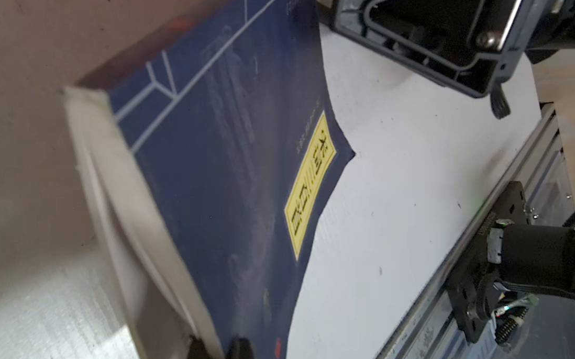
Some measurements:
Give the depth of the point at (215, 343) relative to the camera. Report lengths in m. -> The point at (215, 343) sits about 0.09 m away.
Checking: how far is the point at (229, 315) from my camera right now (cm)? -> Approximately 10 cm.
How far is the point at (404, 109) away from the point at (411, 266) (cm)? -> ~13 cm
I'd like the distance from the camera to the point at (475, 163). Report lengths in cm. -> Its depth is about 42 cm.
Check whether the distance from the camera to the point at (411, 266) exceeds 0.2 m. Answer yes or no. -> yes
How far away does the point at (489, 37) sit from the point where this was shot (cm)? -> I'd say 18 cm.
